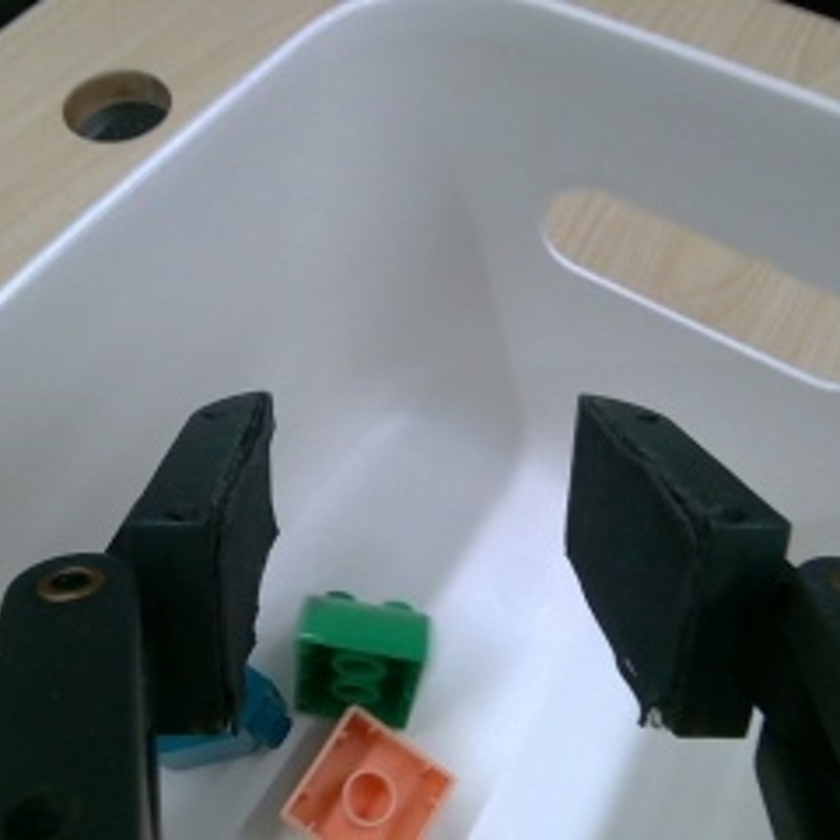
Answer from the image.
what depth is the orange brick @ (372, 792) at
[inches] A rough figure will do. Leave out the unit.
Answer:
7
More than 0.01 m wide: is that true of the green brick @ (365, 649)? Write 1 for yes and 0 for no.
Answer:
1
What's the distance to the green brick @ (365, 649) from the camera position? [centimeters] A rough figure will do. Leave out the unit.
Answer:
19
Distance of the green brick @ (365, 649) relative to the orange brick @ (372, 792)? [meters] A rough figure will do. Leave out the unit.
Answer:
0.04
